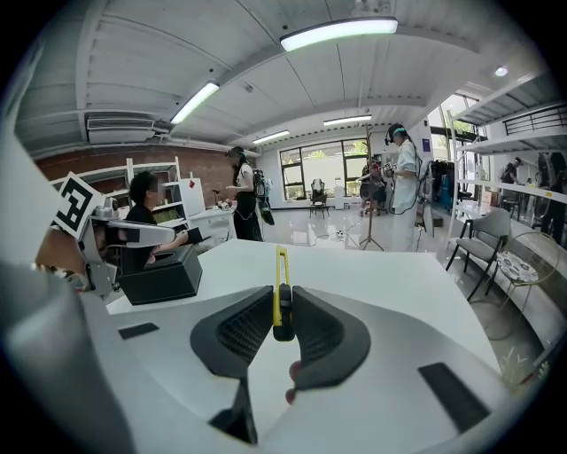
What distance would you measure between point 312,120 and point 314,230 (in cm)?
318.4

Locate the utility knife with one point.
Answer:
[281,270]

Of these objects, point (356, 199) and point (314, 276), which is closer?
point (314, 276)

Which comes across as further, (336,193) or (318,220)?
(336,193)

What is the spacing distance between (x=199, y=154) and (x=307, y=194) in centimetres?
390.6

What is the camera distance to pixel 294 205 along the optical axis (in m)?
5.183

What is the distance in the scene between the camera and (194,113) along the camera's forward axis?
2.031m

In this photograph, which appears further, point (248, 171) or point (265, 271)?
point (248, 171)

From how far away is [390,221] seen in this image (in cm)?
288.7

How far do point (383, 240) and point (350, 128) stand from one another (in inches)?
159.47

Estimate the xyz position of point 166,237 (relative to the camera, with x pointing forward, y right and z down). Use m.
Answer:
(0.175, -0.190, 0.021)

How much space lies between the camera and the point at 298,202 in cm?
511.9

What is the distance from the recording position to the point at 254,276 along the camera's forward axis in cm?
34.9

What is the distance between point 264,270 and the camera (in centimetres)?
37.1

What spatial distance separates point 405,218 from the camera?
1.165m

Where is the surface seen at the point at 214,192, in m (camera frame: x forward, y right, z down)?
(3.844, -2.193, -0.981)

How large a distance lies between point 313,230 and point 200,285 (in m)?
2.740

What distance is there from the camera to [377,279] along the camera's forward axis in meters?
0.275
